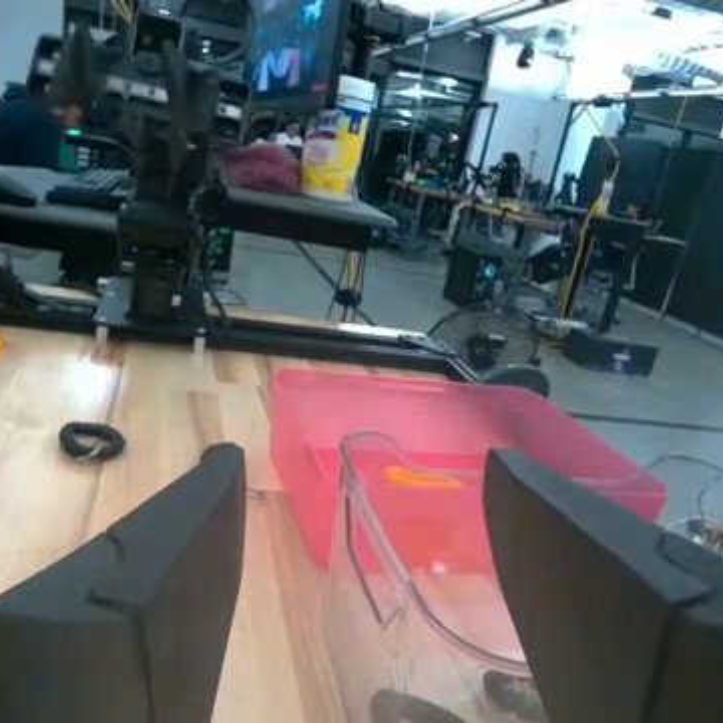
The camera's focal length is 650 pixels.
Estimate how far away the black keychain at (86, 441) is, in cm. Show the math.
True size ≈ 4.6 cm
Edges: (61, 441), (125, 441)
Size in the image = 125 - 61 = 64 px
Depth = focal length · true size / size in the image = 650 · 4.6 / 64 = 46.7 cm
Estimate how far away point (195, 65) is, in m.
0.528
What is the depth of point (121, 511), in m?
0.425
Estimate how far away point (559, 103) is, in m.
5.162
